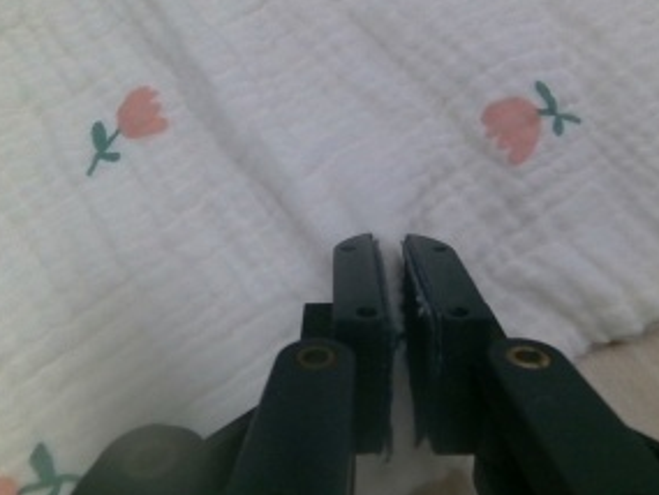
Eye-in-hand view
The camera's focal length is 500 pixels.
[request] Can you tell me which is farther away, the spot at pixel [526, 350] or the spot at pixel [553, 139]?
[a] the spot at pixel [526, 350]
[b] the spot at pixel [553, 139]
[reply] b
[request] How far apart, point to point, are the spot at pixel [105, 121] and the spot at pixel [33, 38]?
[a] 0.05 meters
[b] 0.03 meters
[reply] a
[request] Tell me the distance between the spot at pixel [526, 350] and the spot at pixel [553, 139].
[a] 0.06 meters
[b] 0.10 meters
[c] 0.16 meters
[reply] a
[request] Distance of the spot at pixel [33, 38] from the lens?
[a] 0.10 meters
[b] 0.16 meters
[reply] b
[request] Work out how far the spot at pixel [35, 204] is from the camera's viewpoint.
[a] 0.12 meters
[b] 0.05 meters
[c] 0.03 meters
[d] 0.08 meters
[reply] a
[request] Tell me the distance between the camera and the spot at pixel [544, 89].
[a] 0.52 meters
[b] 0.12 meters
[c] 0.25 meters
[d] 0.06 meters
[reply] b
